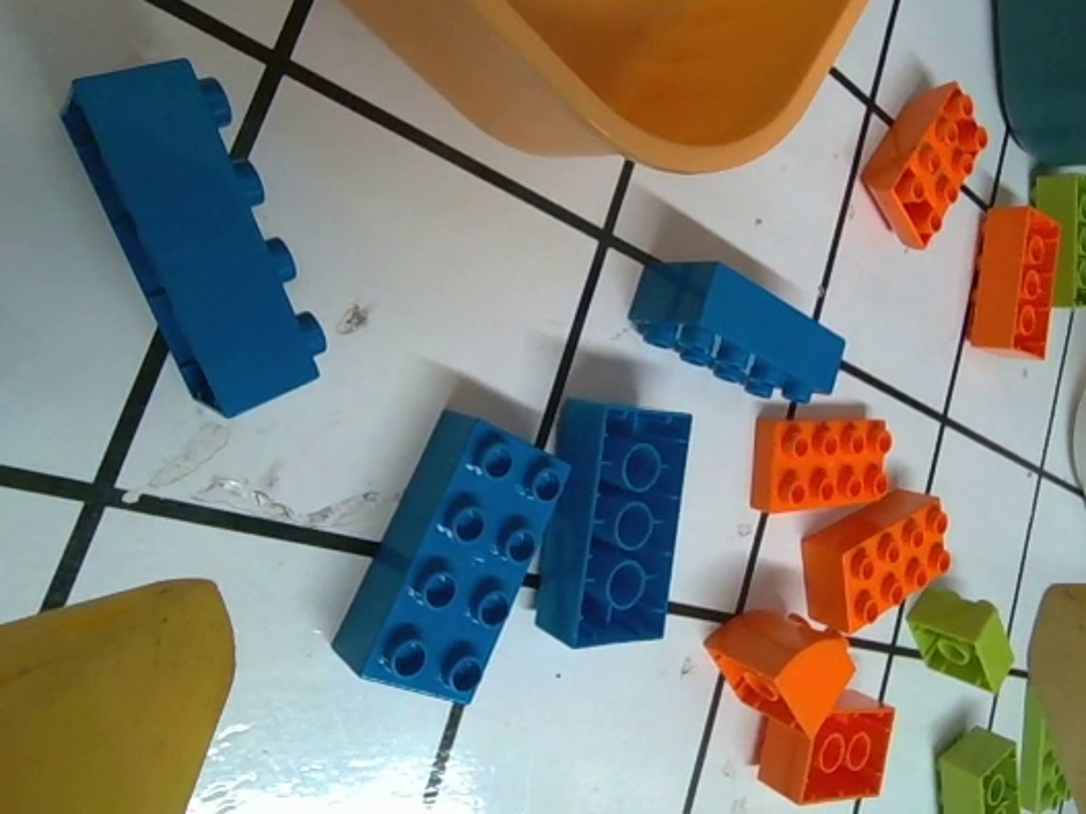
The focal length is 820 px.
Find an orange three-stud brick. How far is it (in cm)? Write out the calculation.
Position in the image: (812, 462)
Opposite edges: (821, 419), (821, 507)
Apparent size = 507 - 419 = 88 px
Real size ≈ 3.1 cm
Depth = focal length × real size / apparent size = 820 × 3.1 / 88 = 28.9 cm
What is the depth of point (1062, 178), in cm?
38.3
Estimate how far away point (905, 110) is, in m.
0.327
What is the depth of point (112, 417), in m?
0.166
